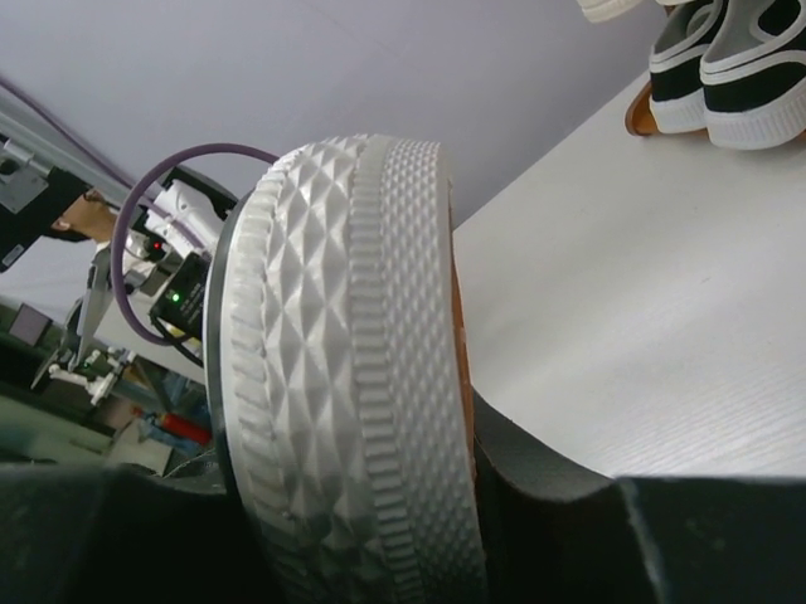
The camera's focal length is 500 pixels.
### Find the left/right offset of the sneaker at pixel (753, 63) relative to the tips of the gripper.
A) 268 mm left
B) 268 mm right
B

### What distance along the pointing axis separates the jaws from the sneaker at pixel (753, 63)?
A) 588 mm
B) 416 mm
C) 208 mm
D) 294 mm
D

